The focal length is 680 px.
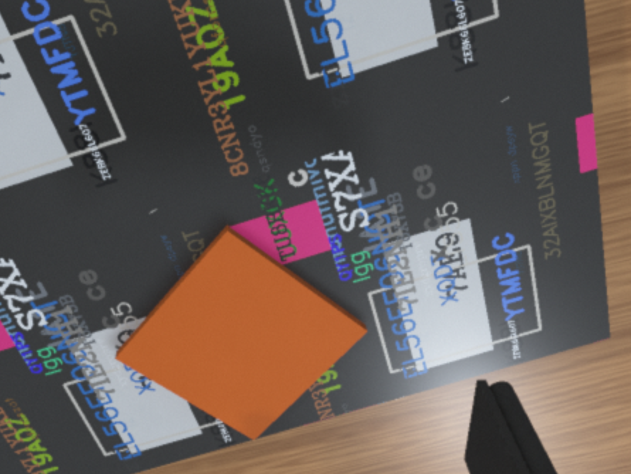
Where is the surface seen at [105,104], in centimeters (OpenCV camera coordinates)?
(-5.4, -3.4, 17.5)

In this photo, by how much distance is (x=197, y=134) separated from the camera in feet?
0.595

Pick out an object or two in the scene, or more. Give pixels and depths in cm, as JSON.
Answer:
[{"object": "book", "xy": [190, 124], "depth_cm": 18.0}, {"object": "tile", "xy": [240, 335], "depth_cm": 20.6}]

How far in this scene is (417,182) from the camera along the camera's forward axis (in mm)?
195

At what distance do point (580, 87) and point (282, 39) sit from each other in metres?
0.081

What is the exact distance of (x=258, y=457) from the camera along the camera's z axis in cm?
27.3

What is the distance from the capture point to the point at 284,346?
21.0 cm

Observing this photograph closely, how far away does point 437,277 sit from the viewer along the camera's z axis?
0.689 feet

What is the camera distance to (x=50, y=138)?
177mm

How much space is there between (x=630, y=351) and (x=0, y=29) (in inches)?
9.61

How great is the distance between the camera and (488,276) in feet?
0.696

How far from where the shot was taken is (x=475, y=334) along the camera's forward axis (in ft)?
0.726

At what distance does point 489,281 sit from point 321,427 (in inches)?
3.88

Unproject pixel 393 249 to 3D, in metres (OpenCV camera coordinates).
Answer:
(0.023, 0.004, 0.204)
